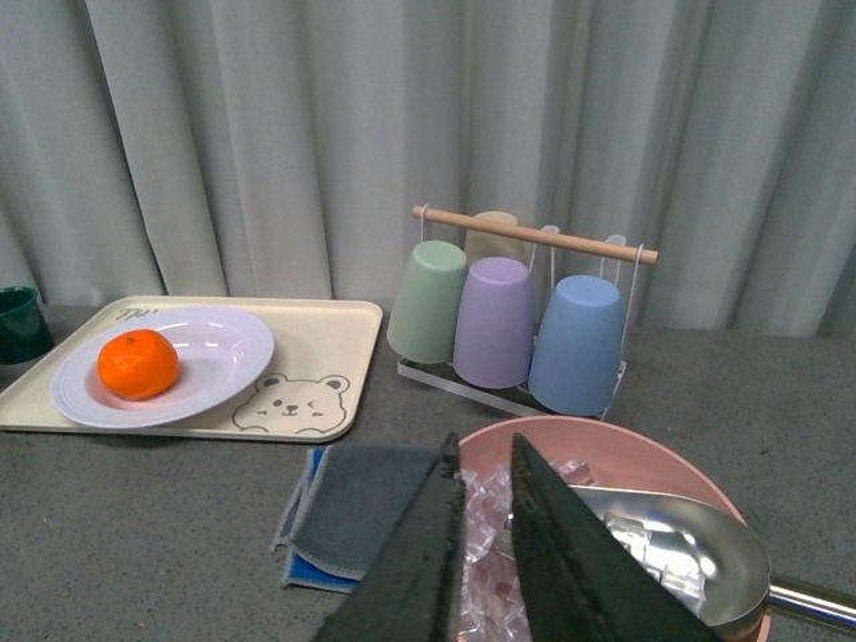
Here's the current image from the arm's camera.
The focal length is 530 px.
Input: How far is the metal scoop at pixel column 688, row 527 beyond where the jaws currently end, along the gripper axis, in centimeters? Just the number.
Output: 13.4
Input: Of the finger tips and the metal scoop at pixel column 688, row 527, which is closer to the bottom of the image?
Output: the metal scoop at pixel column 688, row 527
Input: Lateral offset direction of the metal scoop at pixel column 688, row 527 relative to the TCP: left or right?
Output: right
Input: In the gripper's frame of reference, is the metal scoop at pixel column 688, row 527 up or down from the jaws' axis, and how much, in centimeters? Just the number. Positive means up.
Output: -18.6
